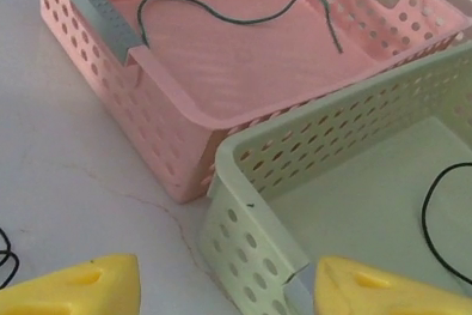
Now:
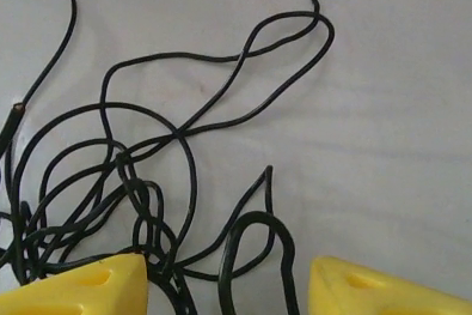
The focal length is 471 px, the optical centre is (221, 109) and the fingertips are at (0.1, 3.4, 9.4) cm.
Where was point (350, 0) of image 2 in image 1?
[32, 238]
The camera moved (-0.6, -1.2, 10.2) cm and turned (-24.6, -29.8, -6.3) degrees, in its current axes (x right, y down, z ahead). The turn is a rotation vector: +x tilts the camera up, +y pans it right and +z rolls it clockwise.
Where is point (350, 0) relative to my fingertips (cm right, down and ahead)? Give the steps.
Same point in image 1: (32, 238)
Lens distortion: small
Corrected for the turn = (32, 238) rotated by (24.6, 29.8, 6.3) degrees = (290, 20)
Disparity in x = 290 - 350 = -60 px
Pixels from centre = 290 - 221 = 69 px
Depth = (focal length * move right - pixels from centre * move ahead) / disparity = (471 * (-0.6) - 69 * 10.2) / (-60) = (-282.6 - 703.8) / (-60) = -986.4 / (-60) = 16.4 cm
Right of the camera = (x - centre x) * depth / focal length = (350 - 221) * 16.4 / 471 = 4.5 cm
Down from the camera = (y - centre y) * depth / focal length = (0 - 109) * 16.4 / 471 = -3.8 cm
Offset = (right, down, depth) - fingertips = (4.5, -3.8, 16.4) - (0.1, 3.4, 9.4) = (4.4, -7.2, 7.0) cm
Between the fingers? no
